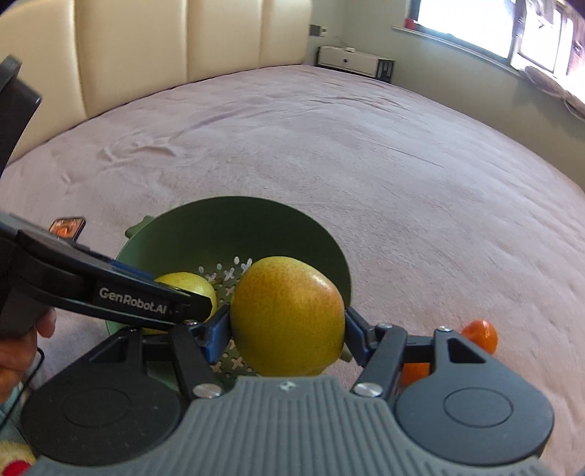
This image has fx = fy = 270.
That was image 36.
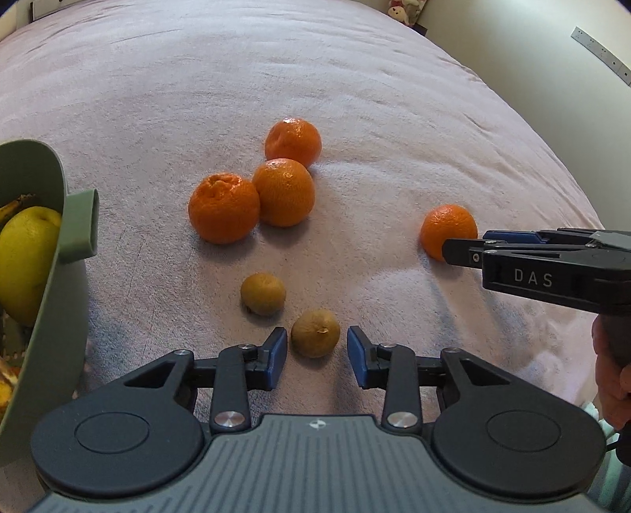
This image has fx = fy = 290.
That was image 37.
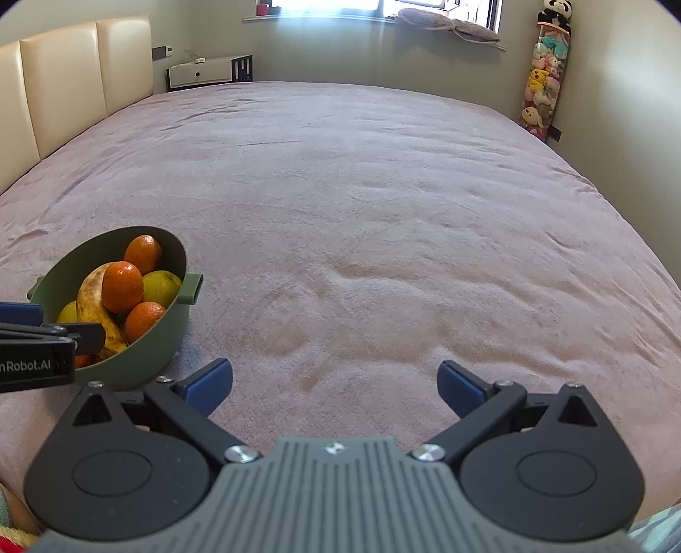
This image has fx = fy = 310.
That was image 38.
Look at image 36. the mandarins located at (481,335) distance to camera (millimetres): 223
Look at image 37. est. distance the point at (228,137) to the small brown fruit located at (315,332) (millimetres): 193
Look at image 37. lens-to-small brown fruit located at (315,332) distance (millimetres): 157
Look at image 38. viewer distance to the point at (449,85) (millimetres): 1901
